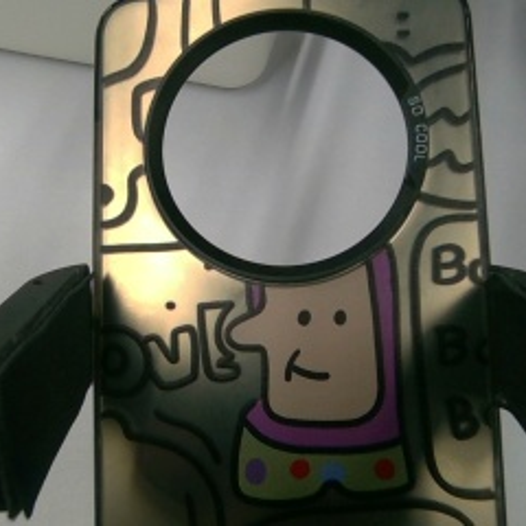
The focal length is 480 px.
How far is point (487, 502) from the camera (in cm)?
8.1
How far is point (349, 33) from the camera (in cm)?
9.5
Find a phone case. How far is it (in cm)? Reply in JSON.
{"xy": [294, 404], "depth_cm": 8.4}
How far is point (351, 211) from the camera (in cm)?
22.2
